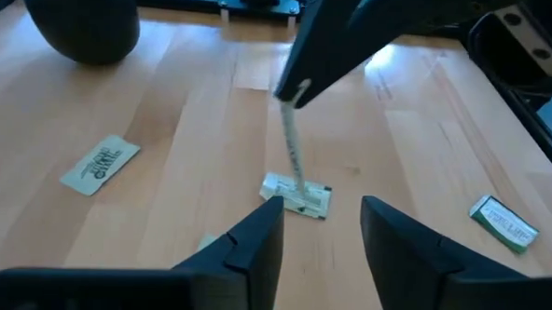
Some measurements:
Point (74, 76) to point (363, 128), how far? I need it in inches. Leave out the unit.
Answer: 13.4
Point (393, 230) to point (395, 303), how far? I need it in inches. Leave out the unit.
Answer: 0.7
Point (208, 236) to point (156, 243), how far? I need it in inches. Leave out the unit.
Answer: 1.5
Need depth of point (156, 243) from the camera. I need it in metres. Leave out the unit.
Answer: 0.233
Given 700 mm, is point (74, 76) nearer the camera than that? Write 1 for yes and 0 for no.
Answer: 1
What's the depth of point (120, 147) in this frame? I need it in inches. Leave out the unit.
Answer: 11.5
